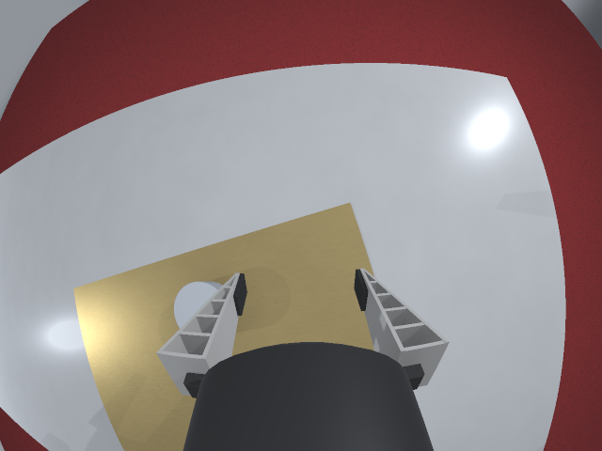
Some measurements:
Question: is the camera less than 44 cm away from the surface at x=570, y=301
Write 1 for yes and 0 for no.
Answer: 0

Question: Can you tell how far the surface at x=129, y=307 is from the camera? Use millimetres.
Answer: 263 mm

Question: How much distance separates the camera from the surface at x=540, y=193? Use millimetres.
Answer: 246 mm

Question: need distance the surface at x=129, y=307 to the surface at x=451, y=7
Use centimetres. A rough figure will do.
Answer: 258 cm

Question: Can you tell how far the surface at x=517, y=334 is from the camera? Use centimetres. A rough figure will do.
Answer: 22 cm

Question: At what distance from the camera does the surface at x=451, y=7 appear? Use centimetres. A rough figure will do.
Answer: 133 cm

